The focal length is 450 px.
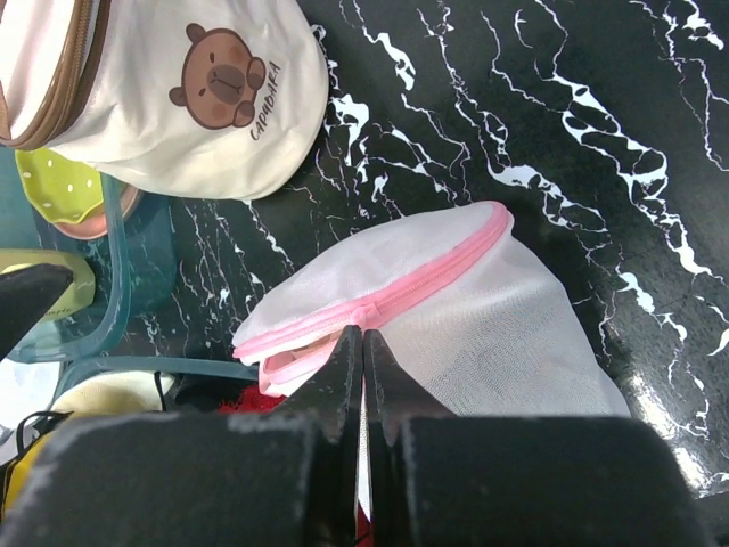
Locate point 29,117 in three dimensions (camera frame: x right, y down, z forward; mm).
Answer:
(-195, -92, 252)

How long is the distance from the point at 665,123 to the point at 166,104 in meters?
0.306

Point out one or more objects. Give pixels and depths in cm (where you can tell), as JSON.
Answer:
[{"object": "laundry bag", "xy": [489, 308]}, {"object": "desk", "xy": [592, 103], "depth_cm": 28.3}]

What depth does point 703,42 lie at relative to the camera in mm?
257

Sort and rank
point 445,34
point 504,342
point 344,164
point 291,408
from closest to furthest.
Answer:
point 291,408 → point 504,342 → point 445,34 → point 344,164

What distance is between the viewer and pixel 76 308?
492mm

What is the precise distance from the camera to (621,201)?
28.0 cm

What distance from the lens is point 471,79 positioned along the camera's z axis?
1.036 ft

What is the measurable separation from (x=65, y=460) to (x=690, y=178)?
0.324 metres

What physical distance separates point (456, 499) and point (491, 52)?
0.336m

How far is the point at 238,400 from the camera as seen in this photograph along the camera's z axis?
0.311 metres

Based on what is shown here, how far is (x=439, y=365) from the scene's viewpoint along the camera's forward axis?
17.5 centimetres

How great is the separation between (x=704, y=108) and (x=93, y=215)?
52.5 cm

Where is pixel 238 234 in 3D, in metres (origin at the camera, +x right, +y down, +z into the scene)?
(-0.122, -0.041, 0.417)

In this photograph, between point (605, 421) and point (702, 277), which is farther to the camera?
point (702, 277)

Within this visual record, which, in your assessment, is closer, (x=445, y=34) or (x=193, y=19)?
(x=193, y=19)

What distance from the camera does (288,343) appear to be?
0.172m

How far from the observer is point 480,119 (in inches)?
12.39
